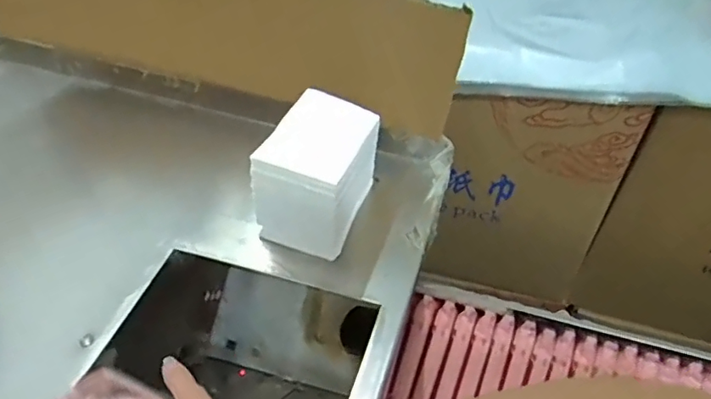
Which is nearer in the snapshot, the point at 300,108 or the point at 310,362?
the point at 300,108

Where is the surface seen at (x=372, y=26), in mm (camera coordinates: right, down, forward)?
(15, -146, 458)

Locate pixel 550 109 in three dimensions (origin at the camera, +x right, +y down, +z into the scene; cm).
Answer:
(20.8, -9.6, 56.1)

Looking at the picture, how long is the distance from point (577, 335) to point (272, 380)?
0.958 ft

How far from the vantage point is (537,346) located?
0.43 meters

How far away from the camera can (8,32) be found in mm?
587

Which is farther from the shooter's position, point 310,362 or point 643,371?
point 310,362

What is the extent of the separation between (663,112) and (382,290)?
363mm

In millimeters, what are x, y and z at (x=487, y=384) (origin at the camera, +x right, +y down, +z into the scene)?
(109, 152, 430)

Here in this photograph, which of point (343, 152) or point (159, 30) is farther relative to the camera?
point (159, 30)

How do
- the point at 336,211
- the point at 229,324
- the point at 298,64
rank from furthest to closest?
the point at 229,324 → the point at 298,64 → the point at 336,211

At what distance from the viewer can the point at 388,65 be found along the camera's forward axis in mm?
477

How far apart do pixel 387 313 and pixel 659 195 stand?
16.88 inches

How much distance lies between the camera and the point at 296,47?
1.609 feet

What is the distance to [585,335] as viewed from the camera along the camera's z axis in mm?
424

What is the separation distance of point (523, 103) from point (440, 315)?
0.848 feet

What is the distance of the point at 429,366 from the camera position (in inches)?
17.45

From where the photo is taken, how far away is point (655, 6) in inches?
23.06

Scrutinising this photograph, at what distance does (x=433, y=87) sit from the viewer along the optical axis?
0.47 meters

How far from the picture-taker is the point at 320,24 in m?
0.47

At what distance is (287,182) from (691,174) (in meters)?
0.48

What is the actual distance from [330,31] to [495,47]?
0.613 ft

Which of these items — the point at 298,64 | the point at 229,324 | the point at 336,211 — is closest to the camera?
the point at 336,211
